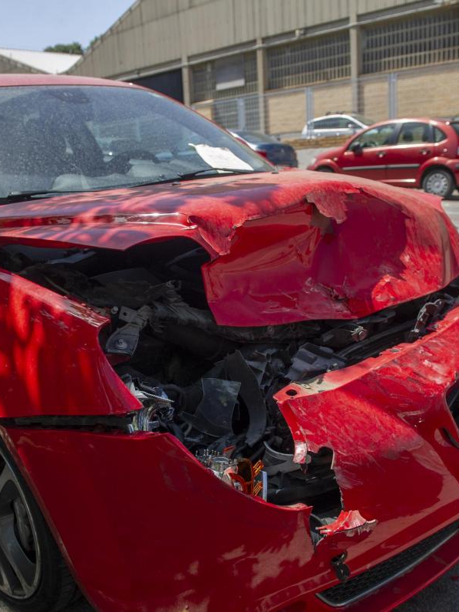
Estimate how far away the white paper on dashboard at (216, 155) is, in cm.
359.0
